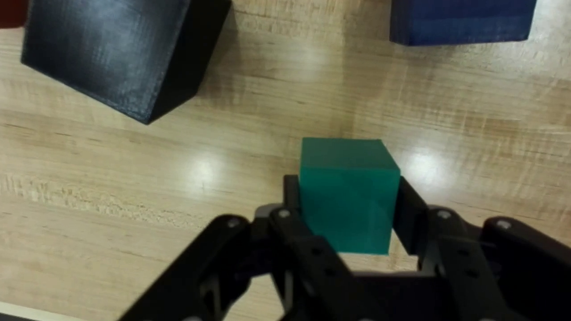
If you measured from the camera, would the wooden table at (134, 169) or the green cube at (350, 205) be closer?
green cube
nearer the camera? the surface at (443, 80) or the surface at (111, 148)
surface at (443, 80)
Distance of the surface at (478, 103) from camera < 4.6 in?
No
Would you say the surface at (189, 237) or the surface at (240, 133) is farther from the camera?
surface at (189, 237)
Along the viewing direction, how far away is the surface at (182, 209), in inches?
10.2
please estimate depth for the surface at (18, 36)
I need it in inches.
8.8
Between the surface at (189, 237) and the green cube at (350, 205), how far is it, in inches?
6.6
